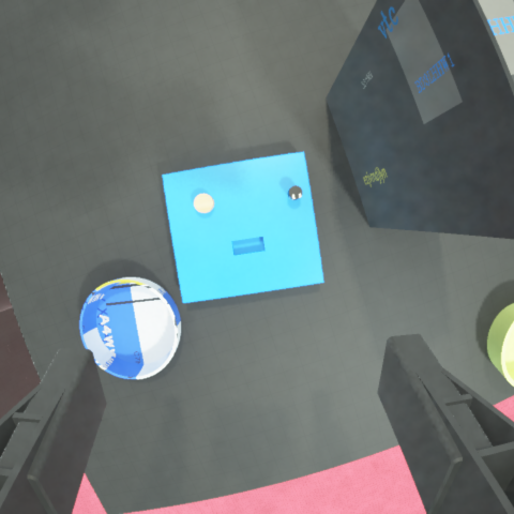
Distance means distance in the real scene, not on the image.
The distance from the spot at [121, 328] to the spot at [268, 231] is 11.3 centimeters.
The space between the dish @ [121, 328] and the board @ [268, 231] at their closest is 0.7 centimeters.
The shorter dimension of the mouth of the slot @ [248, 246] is 0.8 centimeters.
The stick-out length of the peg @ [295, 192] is 1.2 centimeters.
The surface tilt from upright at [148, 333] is 90°.
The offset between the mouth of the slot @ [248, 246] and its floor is 0.7 centimeters.
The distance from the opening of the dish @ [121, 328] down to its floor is 2.0 centimeters.
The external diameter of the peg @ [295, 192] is 0.7 centimeters.
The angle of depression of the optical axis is 85°.
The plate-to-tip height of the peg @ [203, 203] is 0.8 centimeters.
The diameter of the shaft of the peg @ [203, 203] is 1.0 centimeters.
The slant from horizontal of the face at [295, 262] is 0°.
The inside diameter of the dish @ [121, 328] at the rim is 5.9 centimeters.
